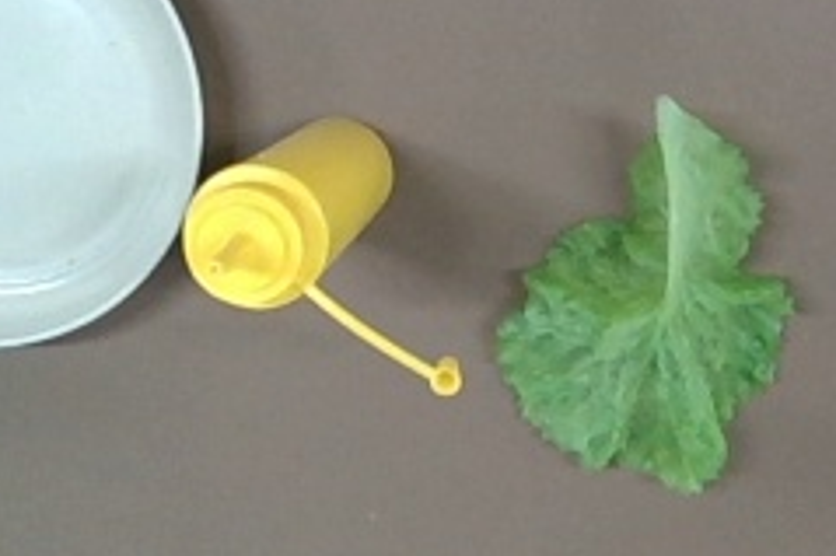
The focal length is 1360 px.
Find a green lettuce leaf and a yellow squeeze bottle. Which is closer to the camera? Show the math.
Green lettuce leaf: pixel (641, 333), depth ≈ 56.0 cm
Yellow squeeze bottle: pixel (285, 211), depth ≈ 42.5 cm
Compare the depths: 42.5 < 56.0
Closer to the camera: yellow squeeze bottle
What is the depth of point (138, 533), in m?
0.60
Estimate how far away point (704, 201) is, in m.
0.54
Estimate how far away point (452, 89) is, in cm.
56.8
